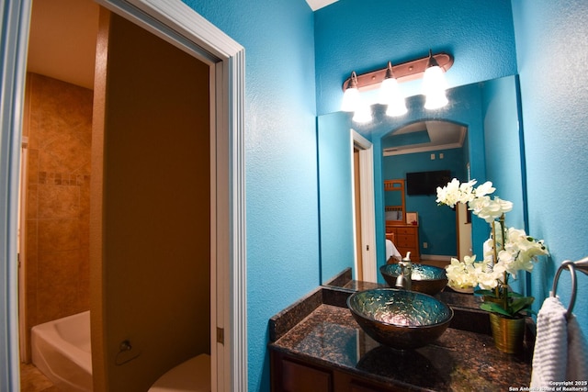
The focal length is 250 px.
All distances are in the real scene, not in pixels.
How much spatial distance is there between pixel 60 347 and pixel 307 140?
8.81 feet

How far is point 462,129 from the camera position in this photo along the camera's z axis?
1.31m

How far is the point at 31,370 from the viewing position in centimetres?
239

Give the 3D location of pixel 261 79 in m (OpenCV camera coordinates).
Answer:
(-0.15, -0.54, 1.17)

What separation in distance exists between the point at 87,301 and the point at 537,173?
3.90 m

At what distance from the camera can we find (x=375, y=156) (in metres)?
1.55

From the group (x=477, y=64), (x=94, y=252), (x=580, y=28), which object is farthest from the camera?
(x=94, y=252)

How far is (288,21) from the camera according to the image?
137cm

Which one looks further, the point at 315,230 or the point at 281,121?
the point at 315,230

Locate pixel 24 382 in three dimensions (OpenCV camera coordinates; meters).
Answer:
(-2.40, 1.66, 2.25)

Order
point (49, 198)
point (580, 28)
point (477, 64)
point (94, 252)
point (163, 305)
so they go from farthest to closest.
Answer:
point (49, 198), point (163, 305), point (94, 252), point (477, 64), point (580, 28)

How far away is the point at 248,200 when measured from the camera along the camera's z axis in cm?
105

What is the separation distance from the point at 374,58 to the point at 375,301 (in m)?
1.36

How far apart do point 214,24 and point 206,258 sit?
1.63 m

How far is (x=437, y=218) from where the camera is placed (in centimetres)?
136

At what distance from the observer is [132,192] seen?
1667mm

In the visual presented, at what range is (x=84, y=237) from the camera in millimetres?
2795

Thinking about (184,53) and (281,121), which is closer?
(281,121)

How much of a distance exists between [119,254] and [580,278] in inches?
80.2

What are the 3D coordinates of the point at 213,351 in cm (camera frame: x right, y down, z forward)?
(-32, 62, 101)

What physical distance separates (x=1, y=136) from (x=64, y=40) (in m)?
2.33

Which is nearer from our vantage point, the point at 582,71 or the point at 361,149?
the point at 582,71

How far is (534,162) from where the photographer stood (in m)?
0.99
